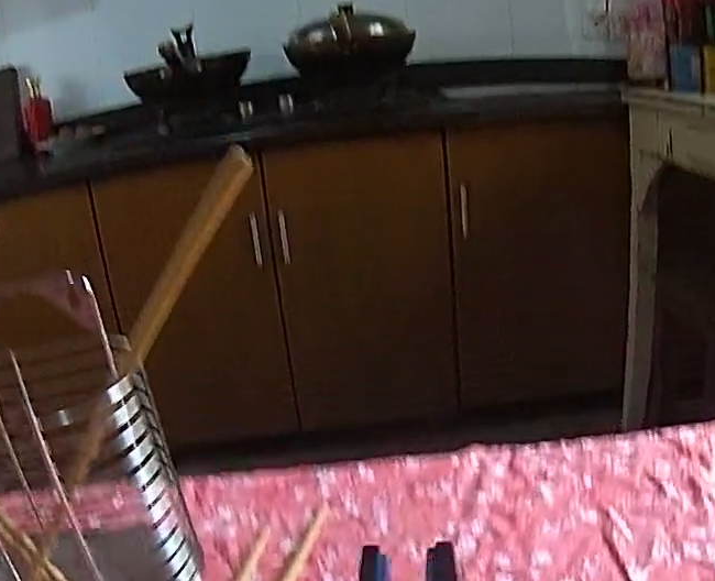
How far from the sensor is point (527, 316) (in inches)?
58.95

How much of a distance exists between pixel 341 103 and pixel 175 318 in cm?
60.0

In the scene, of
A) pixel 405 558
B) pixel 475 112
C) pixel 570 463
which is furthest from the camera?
pixel 475 112

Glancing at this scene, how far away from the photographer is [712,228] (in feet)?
4.577

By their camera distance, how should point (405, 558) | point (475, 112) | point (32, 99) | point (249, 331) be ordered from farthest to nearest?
point (32, 99) > point (249, 331) > point (475, 112) > point (405, 558)

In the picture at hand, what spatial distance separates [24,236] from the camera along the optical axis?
1375 mm

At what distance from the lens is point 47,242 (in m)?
1.384

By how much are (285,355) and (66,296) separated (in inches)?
47.07

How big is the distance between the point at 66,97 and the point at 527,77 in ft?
4.373

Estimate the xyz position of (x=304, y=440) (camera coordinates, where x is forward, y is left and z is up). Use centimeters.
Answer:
(158.0, 12.9, -35.4)

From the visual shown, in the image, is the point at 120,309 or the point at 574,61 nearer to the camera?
the point at 120,309

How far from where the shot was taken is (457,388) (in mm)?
1552

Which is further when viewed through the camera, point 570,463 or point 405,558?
point 570,463

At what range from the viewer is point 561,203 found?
1407 mm

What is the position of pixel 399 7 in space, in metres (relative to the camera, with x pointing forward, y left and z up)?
(1.791, -0.106, 0.804)

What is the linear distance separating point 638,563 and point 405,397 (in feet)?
4.096

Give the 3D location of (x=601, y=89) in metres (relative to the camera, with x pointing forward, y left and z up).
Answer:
(1.664, -0.629, 0.552)

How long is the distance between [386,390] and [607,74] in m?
1.146

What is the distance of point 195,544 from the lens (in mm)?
331

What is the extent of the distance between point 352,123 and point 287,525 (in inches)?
42.57

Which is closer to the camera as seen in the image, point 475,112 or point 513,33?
point 475,112

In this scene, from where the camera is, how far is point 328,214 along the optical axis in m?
1.403

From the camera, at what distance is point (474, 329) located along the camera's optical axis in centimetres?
150.4
